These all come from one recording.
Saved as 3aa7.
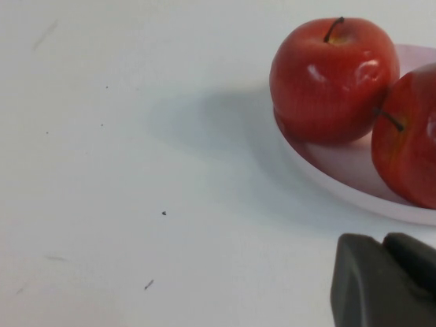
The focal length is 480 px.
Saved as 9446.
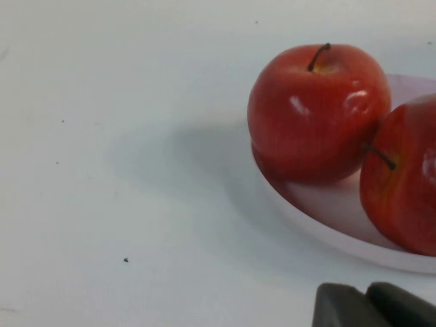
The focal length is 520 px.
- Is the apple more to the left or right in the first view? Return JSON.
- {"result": "right"}
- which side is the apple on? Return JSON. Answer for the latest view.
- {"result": "right"}
